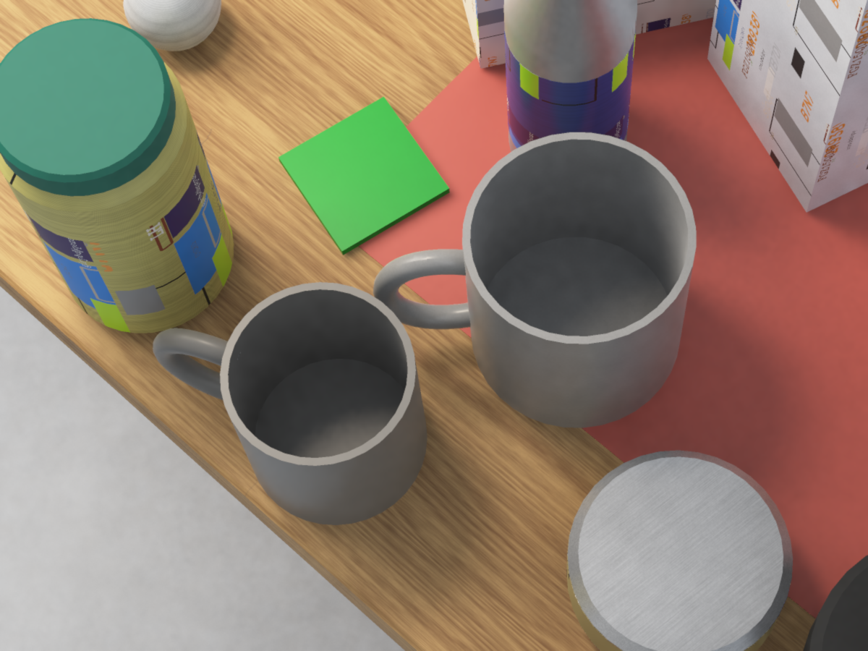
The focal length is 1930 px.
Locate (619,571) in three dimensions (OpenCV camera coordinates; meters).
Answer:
(0.070, 0.092, 0.728)

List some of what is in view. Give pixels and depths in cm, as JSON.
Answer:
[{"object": "jar", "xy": [113, 174], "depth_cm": 68.7}, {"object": "mug", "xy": [566, 273], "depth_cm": 81.0}]

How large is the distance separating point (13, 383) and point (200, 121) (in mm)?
823

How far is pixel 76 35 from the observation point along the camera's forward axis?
0.71 metres

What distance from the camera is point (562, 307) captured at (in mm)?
804

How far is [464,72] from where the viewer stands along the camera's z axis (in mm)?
854

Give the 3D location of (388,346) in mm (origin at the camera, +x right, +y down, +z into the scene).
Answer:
(-18, 8, 762)

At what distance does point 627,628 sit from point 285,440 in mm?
163

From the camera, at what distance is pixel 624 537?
0.73 metres

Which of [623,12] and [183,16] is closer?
[623,12]

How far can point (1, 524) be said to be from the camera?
1.58 meters

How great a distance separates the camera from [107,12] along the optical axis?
0.88 m

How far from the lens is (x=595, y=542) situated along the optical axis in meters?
0.73

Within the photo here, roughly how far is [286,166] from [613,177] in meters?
0.15

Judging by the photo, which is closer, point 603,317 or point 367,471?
point 367,471

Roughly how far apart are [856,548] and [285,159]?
29.1cm

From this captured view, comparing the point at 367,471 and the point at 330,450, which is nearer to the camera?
the point at 367,471

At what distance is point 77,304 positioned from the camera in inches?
32.34
